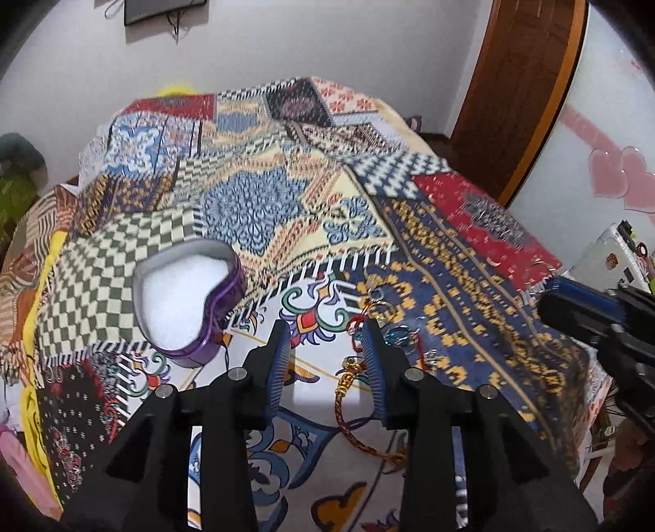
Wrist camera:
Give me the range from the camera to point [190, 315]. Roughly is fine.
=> 16 cm
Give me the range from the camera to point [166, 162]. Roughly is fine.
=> 36 cm
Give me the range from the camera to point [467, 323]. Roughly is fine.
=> 15 cm
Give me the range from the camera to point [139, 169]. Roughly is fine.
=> 33 cm
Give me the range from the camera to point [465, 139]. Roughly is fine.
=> 166 cm
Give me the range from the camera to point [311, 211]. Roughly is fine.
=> 23 cm
